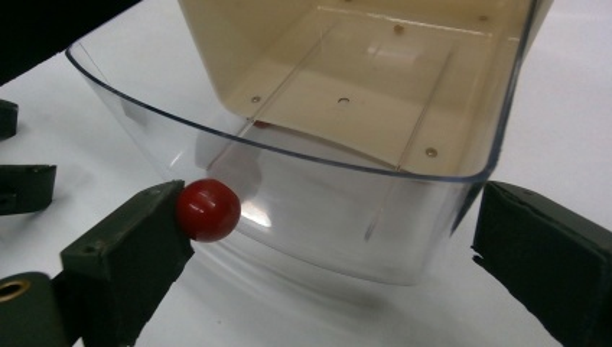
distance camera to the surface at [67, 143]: 0.195 m
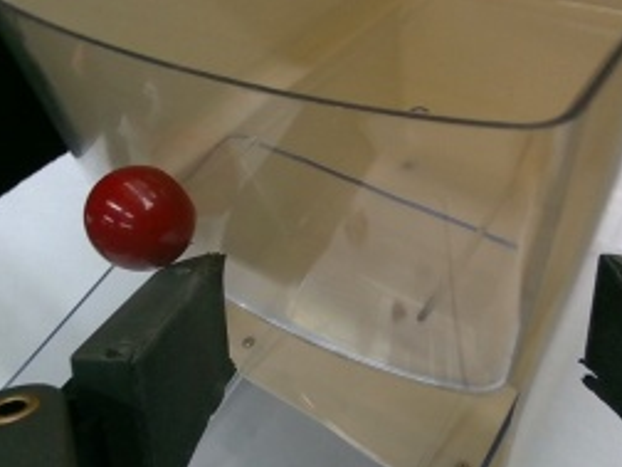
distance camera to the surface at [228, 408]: 0.217 m
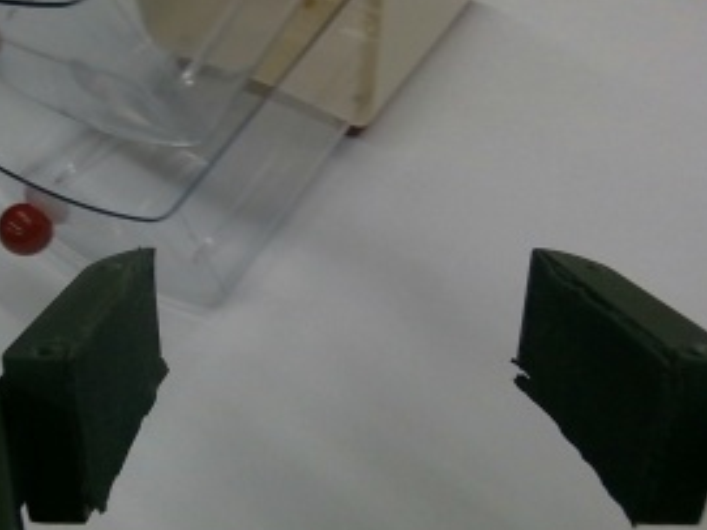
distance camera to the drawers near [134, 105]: 0.262 m
